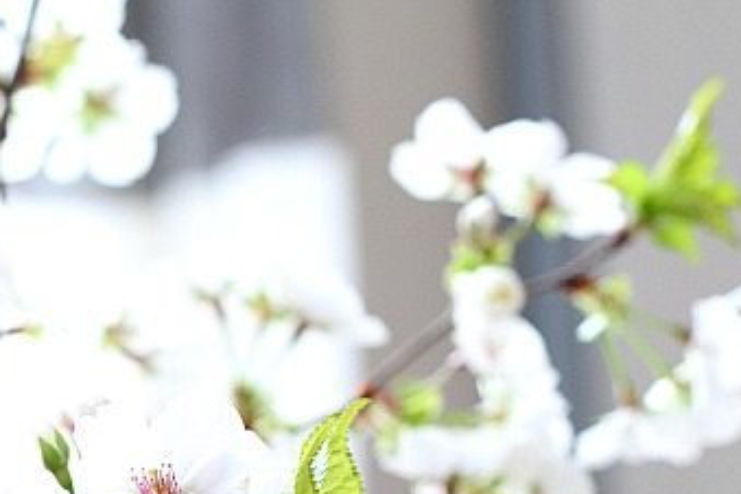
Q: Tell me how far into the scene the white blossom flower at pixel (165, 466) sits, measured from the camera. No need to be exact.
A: 64 centimetres.
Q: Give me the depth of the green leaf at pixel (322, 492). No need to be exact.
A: 65 centimetres.
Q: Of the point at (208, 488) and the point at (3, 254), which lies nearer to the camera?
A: The point at (208, 488).
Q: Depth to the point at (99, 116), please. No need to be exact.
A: 87 centimetres.
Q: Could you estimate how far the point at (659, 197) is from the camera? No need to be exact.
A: 88 centimetres.
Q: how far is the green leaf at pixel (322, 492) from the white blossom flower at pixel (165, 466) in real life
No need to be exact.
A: 3 centimetres.
